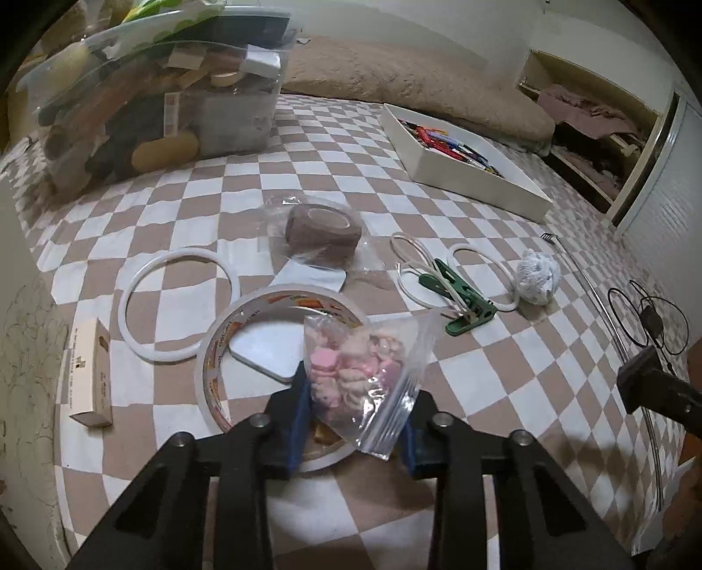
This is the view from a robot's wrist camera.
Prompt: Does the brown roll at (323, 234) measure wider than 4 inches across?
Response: no

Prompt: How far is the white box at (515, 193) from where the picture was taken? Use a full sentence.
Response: Measured from the camera, the white box at (515, 193) is 13.0 inches away.

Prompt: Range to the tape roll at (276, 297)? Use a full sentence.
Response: From where the picture was taken, the tape roll at (276, 297) is about 5.4 inches away.

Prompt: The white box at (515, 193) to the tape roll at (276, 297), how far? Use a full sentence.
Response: The Euclidean distance from the white box at (515, 193) to the tape roll at (276, 297) measures 15.2 inches.

